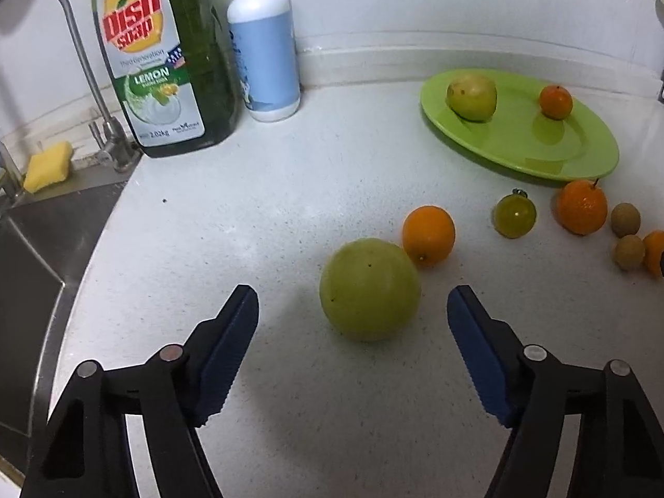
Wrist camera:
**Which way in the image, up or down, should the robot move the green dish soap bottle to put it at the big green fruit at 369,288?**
Down

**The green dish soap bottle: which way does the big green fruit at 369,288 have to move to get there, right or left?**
Left

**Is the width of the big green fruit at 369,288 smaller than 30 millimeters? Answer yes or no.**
No

